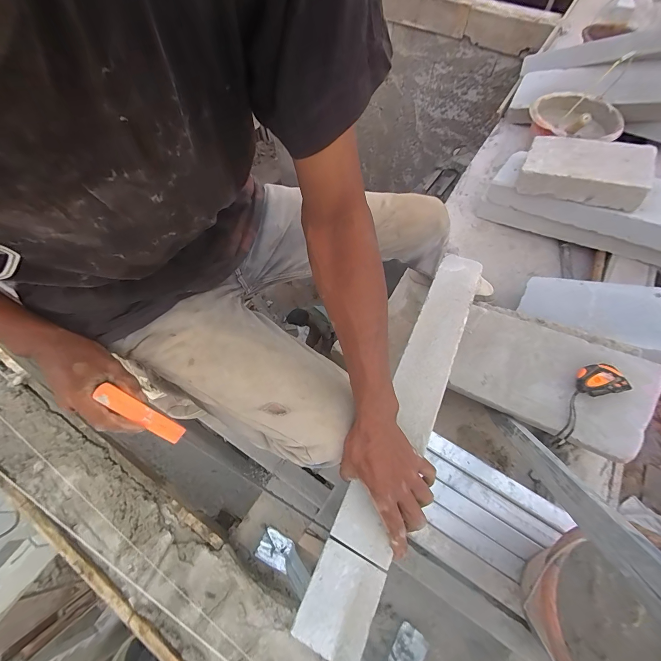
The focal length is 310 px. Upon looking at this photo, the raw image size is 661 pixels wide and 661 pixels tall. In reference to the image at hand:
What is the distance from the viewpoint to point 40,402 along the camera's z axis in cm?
76.4

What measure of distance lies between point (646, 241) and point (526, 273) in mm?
298

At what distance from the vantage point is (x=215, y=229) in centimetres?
42.6

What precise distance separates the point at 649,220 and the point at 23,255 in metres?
1.312

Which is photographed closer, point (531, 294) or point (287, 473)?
point (287, 473)

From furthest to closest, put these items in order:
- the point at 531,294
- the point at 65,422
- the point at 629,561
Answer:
the point at 531,294 > the point at 65,422 > the point at 629,561

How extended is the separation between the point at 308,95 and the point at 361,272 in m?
0.144

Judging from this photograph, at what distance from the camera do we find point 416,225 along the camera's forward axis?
20.98 inches

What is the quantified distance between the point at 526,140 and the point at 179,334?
1500mm

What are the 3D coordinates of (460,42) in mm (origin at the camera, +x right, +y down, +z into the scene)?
(799, -1779, 1940)

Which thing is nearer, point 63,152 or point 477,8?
point 63,152

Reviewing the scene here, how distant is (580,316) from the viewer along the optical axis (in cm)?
83.9

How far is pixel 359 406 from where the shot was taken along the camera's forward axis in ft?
1.157

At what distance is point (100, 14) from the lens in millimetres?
140

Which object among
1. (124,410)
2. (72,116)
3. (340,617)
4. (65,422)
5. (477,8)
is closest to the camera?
(72,116)

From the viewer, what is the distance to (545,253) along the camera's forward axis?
1.048m

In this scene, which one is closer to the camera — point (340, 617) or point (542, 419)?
point (340, 617)

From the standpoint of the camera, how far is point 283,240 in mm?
522

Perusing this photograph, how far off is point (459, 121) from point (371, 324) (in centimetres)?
270.7

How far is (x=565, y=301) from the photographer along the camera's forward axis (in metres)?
0.877

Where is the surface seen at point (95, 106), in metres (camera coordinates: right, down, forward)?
(-0.123, -0.118, 0.164)

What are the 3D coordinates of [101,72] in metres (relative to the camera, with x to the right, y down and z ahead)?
(-0.114, -0.128, 0.156)

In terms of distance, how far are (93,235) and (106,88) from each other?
11.3 cm
